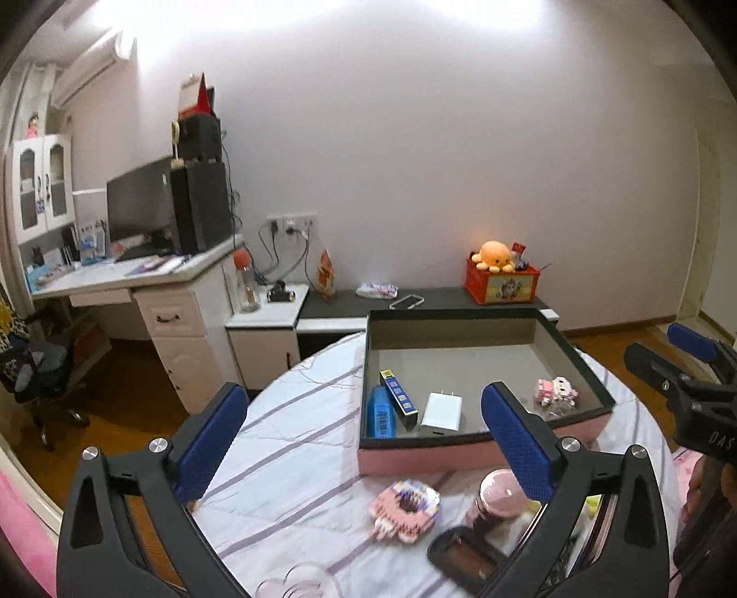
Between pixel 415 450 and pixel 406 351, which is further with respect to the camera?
pixel 406 351

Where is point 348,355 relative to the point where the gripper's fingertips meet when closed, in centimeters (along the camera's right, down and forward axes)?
(-1.8, 4.3, 28.0)

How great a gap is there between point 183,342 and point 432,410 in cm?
98.9

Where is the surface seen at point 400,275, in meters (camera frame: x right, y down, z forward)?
(0.194, -0.134, 1.395)

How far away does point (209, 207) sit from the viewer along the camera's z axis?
3.265ft

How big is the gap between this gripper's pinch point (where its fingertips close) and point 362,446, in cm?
12.1

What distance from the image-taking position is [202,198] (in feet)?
3.077

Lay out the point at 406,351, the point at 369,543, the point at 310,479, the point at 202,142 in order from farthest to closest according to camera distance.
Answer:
the point at 202,142 > the point at 406,351 > the point at 310,479 > the point at 369,543

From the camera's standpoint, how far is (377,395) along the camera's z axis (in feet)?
1.011

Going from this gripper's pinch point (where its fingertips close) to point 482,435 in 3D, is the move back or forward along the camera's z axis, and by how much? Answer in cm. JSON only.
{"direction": "forward", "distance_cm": 7.7}

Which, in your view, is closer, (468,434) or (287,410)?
(468,434)

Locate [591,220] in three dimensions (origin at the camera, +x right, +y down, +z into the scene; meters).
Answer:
(1.376, -0.494, 1.236)

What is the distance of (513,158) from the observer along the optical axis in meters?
1.127

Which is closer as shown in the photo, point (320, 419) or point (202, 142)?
point (320, 419)

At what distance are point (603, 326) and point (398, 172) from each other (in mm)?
1841

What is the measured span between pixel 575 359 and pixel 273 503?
0.383 meters

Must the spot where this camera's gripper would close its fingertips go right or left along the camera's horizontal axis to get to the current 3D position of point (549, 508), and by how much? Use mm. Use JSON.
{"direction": "right", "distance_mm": 42}

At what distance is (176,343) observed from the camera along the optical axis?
3.029ft

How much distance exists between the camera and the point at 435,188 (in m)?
1.210

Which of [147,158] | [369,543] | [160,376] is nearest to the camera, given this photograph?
[369,543]

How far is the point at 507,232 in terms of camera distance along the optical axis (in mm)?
1293

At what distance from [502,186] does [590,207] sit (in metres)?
0.656

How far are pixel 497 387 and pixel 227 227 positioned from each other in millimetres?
1306

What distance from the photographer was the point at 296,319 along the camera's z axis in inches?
44.39

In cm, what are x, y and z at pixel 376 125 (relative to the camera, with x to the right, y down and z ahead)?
(6.6, -78.9, 108.5)

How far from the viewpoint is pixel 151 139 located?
3.382 ft

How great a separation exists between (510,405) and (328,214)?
1275 millimetres
